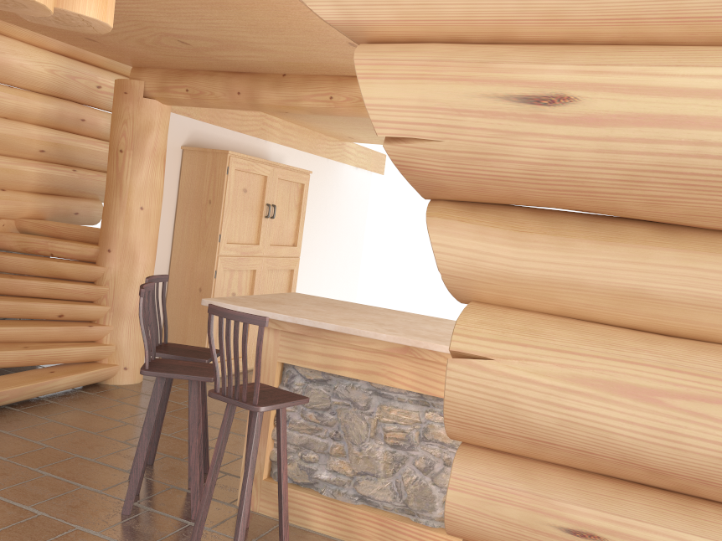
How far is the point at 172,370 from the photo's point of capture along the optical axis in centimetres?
430

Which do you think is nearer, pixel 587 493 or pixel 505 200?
pixel 587 493

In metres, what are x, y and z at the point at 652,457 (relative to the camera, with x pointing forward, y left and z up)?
(2.07, -0.81, -0.52)

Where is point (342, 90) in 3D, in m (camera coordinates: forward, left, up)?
(6.14, 0.16, 1.49)

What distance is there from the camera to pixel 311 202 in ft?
34.8

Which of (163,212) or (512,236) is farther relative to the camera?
(163,212)

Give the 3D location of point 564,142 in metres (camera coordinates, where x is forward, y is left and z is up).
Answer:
(2.13, -0.58, 0.37)

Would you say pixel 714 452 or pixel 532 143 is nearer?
pixel 714 452

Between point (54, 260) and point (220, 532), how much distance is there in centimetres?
395

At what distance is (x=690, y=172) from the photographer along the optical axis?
2.01 metres

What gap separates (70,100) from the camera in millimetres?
7970

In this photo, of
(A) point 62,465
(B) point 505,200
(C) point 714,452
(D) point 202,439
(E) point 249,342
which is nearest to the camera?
(C) point 714,452

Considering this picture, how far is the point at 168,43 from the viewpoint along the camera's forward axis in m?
5.75

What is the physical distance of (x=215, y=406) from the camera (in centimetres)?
682

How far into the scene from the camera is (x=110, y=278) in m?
7.08

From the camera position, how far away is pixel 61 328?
673 cm

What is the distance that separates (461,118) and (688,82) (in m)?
0.63

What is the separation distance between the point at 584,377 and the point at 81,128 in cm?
728

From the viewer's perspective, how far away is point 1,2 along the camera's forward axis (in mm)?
3219

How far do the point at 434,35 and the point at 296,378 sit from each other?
8.44ft

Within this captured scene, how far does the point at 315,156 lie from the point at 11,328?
5.22 meters

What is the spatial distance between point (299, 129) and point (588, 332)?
8.20 meters

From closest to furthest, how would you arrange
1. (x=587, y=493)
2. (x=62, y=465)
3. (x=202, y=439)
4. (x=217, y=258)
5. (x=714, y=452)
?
(x=714, y=452)
(x=587, y=493)
(x=202, y=439)
(x=62, y=465)
(x=217, y=258)
